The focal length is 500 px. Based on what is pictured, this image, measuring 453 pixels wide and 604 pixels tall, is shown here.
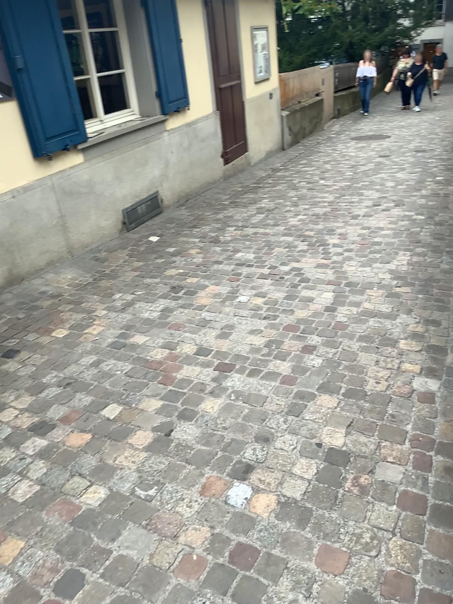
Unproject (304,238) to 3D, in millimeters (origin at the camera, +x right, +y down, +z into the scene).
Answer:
(680, -493, 4332)

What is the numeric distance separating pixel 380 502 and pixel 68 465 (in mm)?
1174

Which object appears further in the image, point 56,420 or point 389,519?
point 56,420

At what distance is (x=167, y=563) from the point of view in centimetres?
153

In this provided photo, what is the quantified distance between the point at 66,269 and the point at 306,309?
202 cm

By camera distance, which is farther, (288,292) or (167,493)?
(288,292)

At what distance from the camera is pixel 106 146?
4.52 meters

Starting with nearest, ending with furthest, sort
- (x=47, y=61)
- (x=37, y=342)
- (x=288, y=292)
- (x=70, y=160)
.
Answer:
(x=37, y=342), (x=288, y=292), (x=47, y=61), (x=70, y=160)

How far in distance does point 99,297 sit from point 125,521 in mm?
1988

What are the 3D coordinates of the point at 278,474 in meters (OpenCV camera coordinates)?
(0.19, 0.65, 1.84)

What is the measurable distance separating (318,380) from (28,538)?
1355mm

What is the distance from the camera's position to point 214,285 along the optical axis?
11.5ft

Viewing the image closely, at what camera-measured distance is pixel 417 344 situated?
8.52ft

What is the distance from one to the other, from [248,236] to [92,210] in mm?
1408

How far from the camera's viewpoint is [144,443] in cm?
206

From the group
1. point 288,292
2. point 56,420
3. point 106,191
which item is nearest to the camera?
point 56,420

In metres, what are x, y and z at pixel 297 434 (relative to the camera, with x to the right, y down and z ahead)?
(0.29, 0.56, 2.03)

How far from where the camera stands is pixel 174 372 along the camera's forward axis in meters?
2.53

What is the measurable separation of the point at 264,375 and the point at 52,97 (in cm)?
268

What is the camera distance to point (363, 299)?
3111 mm

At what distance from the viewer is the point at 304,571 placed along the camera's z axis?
1477mm

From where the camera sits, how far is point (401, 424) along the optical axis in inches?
80.0

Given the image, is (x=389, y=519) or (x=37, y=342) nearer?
(x=389, y=519)
